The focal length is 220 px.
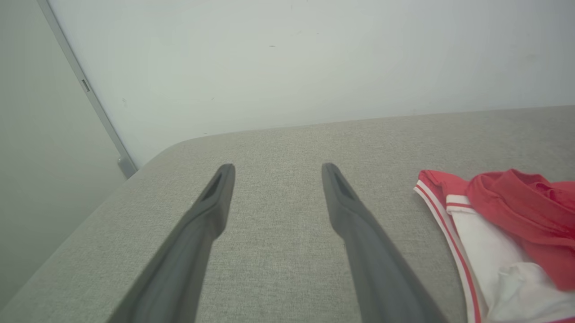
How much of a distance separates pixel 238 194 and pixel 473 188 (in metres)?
0.264

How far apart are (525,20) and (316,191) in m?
0.671

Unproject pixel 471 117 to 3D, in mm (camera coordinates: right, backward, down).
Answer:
(349, -406, -69)

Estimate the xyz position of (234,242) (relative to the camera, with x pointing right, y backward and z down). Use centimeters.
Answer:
(-5.9, -24.0, 9.7)

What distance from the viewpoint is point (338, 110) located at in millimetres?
644

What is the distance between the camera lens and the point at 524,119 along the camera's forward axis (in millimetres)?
372

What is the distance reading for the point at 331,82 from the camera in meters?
0.606

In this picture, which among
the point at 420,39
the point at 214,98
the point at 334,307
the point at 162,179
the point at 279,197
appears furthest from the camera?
the point at 214,98

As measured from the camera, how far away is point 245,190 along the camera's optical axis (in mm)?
310

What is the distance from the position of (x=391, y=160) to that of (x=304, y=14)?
1.397 feet

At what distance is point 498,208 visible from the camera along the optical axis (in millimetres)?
176

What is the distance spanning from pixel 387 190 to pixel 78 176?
0.868 metres

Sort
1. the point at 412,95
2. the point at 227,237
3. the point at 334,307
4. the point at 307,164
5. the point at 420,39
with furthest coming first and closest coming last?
the point at 412,95
the point at 420,39
the point at 307,164
the point at 227,237
the point at 334,307

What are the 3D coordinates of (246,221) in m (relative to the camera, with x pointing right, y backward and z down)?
(-0.049, -0.261, 0.081)

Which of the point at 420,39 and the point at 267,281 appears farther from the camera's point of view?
the point at 420,39

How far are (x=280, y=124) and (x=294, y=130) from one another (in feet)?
0.694

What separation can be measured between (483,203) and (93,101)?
99.0 centimetres

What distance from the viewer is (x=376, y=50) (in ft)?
1.817

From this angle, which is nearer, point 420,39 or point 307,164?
point 307,164

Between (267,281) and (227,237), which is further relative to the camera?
(227,237)

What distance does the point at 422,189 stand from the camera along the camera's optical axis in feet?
0.778

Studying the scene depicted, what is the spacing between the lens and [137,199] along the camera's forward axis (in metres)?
0.349

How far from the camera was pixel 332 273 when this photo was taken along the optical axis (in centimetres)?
19.8
